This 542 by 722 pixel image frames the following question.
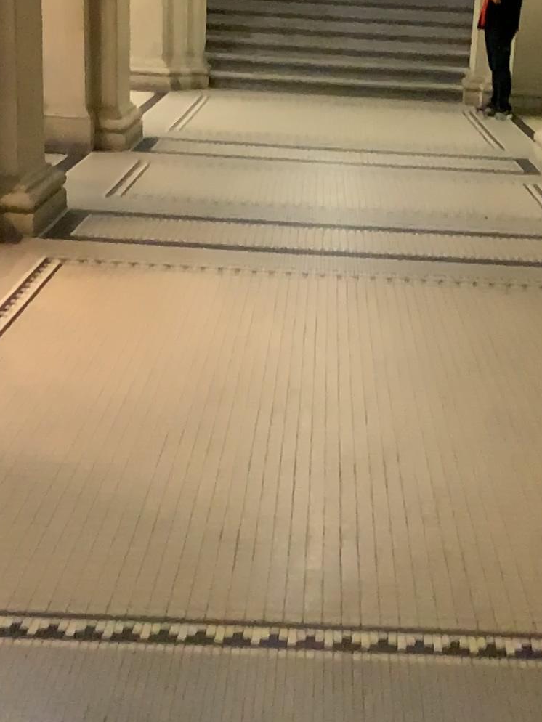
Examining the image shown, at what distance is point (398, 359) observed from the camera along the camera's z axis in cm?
427

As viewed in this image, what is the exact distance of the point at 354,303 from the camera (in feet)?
15.9

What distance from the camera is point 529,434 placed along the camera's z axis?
144 inches

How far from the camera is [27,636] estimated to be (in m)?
2.56

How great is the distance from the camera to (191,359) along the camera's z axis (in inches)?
165

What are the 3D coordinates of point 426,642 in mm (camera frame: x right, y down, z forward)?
(340, 614, 2589)

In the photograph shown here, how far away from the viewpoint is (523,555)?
2951mm

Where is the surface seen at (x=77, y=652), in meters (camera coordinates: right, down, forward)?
(-0.40, 0.60, 2.51)

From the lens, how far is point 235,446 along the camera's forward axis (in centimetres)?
352

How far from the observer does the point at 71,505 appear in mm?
3124

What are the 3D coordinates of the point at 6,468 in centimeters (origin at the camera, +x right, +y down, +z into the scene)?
(-73, 29, 332)

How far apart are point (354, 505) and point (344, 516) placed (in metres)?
0.07

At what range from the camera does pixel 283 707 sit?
2363mm
